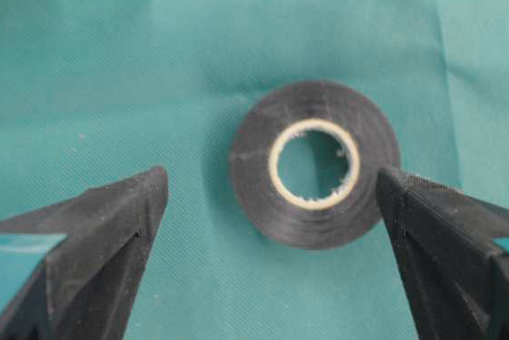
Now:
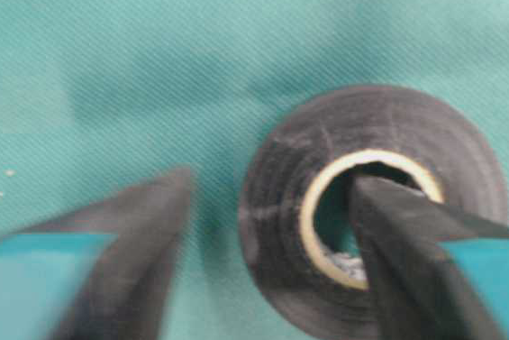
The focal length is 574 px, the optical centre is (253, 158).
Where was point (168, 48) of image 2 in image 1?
[187, 60]
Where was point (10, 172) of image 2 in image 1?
[82, 136]
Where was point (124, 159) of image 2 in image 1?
[155, 129]
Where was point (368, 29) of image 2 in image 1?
[311, 50]
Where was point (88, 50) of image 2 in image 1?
[137, 60]
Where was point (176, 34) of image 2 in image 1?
[193, 52]
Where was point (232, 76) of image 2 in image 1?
[227, 77]
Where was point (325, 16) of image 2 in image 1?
[285, 42]
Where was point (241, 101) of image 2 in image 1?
[232, 93]
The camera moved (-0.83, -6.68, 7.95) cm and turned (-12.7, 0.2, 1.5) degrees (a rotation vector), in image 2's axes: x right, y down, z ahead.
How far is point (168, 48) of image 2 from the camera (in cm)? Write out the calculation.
In image 1: (187, 60)
Lens distortion: small
Corrected for the turn = (187, 60) rotated by (12.7, -0.2, -1.5) degrees = (176, -77)
Disparity in y = -77 − 48 = -125 px
Pixels from centre = -77 − 158 = -235 px
Depth = (focal length × move down − pixels from centre × move ahead) / disparity = (574 × (-6.68) − (-235) × 7.95) / (-125) = (-3834.32 − (-1868.25)) / (-125) = -1966.07 / (-125) = 15.7 cm
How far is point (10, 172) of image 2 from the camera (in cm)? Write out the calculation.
In image 1: (82, 136)
Lens distortion: small
Corrected for the turn = (82, 136) rotated by (12.7, -0.2, -1.5) degrees = (72, 10)
Disparity in y = 10 − 172 = -162 px
Pixels from centre = 10 − 158 = -148 px
Depth = (focal length × move down − pixels from centre × move ahead) / disparity = (574 × (-6.68) − (-148) × 7.95) / (-162) = (-3834.32 − (-1176.6)) / (-162) = -2657.72 / (-162) = 16.4 cm
